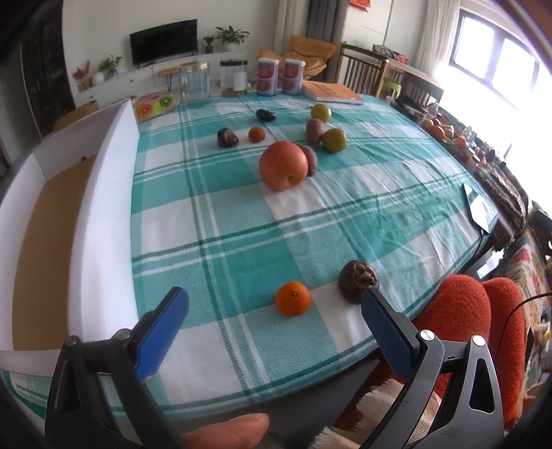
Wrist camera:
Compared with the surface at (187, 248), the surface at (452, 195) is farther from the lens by 13 cm.
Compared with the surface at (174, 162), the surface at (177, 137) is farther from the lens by 5 cm.
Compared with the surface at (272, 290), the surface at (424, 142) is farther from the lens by 30 cm.
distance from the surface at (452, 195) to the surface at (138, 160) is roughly 68 cm
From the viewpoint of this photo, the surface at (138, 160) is 34 cm away.
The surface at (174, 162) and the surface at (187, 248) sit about 18 cm from each other.
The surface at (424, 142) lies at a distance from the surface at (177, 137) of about 70 cm.
